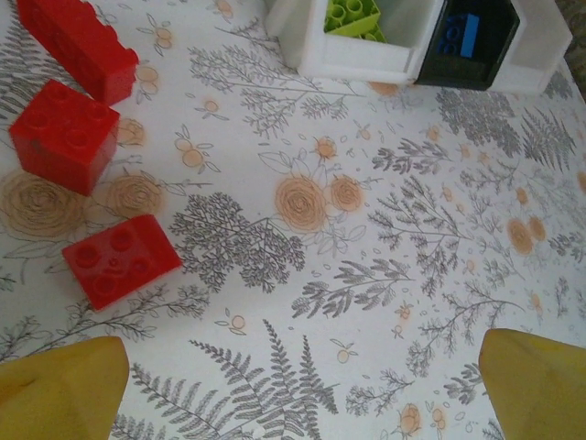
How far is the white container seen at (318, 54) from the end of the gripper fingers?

0.214 metres.

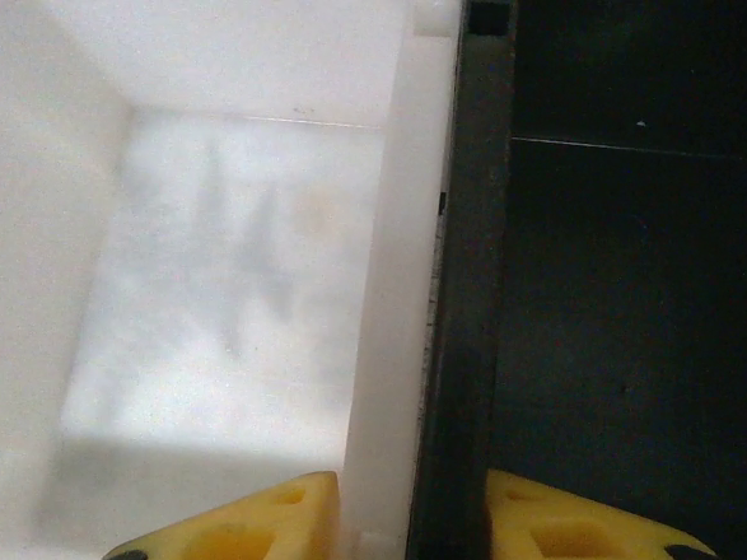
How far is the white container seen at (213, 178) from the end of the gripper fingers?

0.125 metres.

